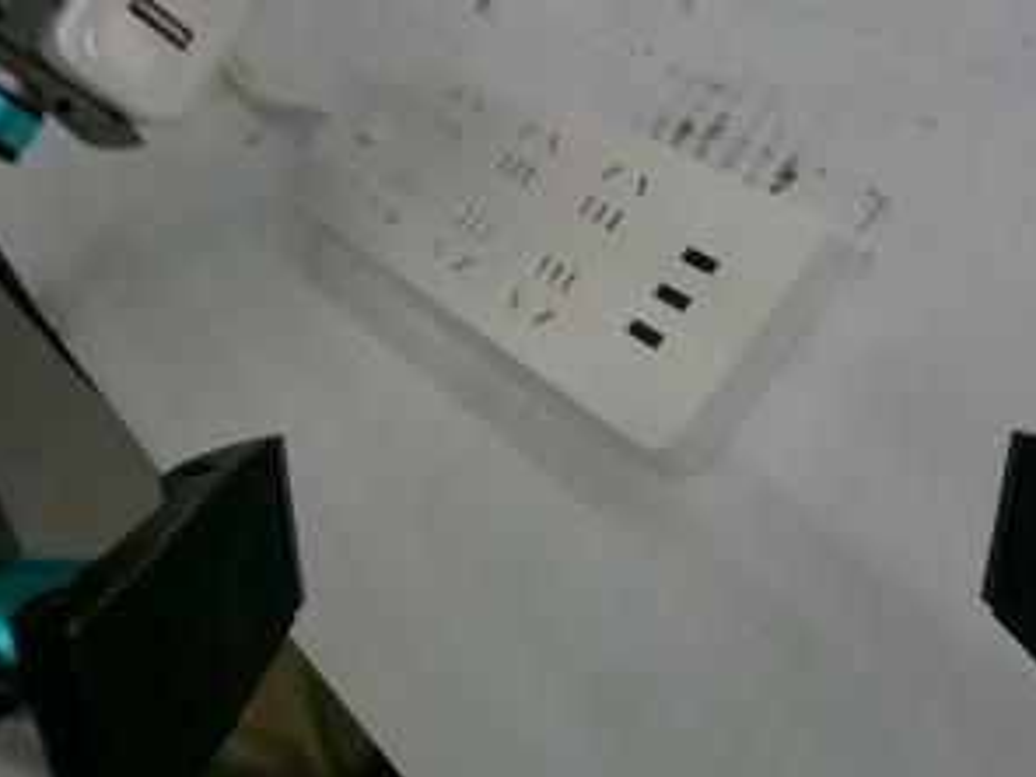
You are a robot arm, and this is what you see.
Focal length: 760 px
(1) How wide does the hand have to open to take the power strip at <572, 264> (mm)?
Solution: 86
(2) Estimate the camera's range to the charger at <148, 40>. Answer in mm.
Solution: 157
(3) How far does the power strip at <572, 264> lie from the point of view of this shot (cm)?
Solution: 25.0
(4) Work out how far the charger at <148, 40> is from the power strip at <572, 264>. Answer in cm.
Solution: 13.2
